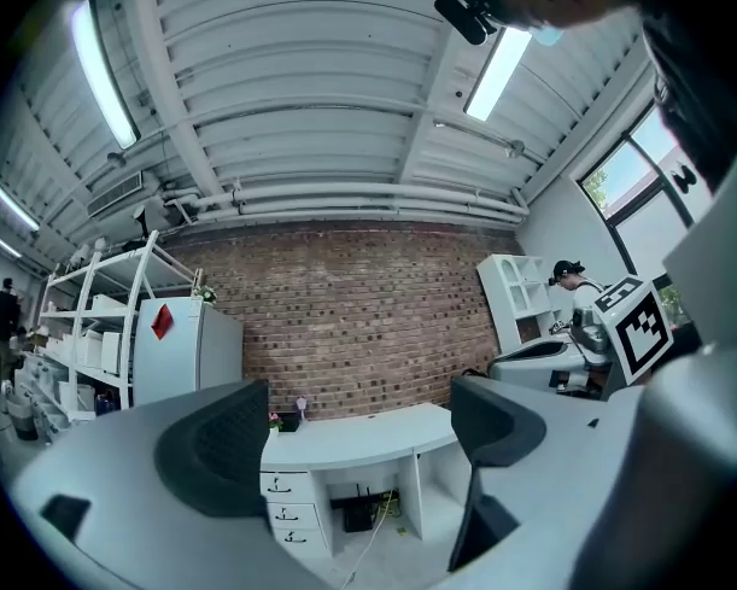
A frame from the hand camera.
- How far is the point at 431,261 to the point at 520,223, in m?
= 1.69
- How far is the point at 267,194 to the point at 299,406, in m?
= 1.69
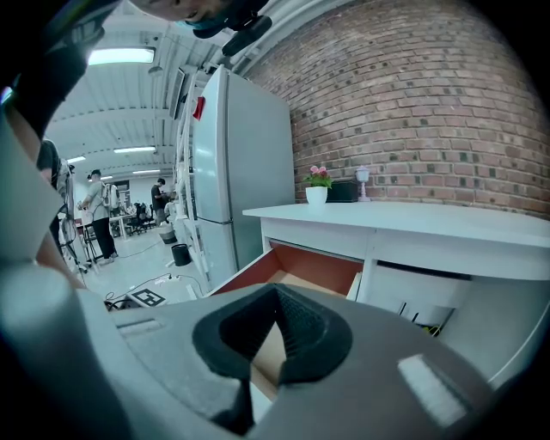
- How far is the point at 253,267 to the point at 172,128, in m?
= 4.25
- How far is the point at 179,290 to the point at 309,202, in m?
= 1.43
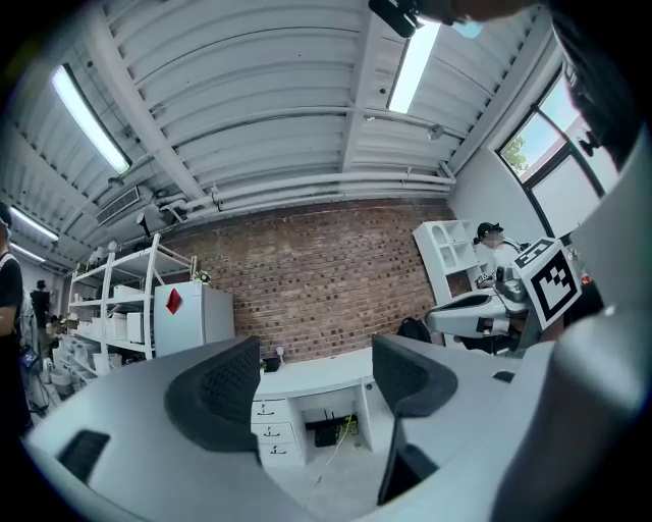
- How far is the point at 332,231 to the point at 356,371, in m?
= 1.47
- How far is the point at 254,143 to the point at 273,239, in m?
= 1.11
